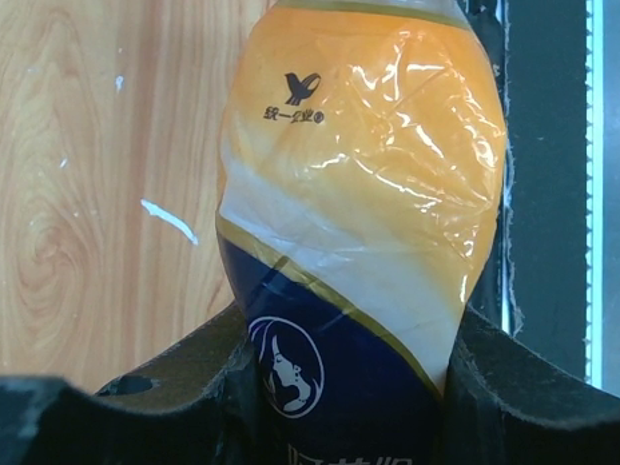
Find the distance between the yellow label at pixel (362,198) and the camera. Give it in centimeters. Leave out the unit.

7.7

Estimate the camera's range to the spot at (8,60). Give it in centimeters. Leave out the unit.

27.6

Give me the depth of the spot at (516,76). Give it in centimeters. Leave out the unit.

31.9

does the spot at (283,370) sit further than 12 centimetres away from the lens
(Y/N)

N

